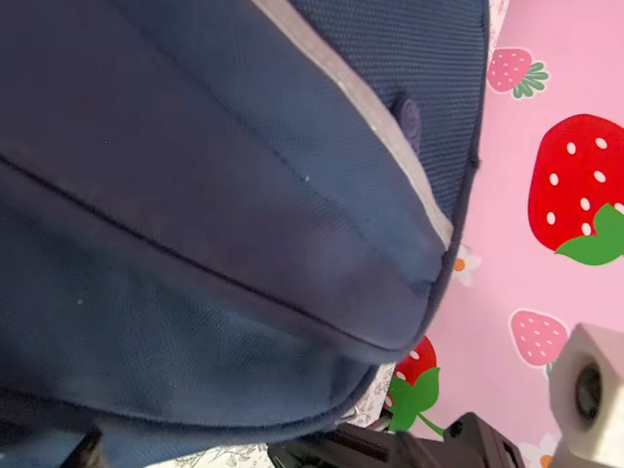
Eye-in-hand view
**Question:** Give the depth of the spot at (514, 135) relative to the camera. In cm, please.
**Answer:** The spot at (514, 135) sits about 71.0 cm away.

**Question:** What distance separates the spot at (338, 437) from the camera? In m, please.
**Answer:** The depth is 0.184 m.

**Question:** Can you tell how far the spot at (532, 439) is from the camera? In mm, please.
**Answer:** Estimated at 667 mm.

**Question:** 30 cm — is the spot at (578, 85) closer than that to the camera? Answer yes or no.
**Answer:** no

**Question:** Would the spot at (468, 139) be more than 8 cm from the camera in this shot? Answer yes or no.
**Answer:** yes

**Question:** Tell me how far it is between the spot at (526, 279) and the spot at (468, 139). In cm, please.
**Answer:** Looks like 56.2 cm.

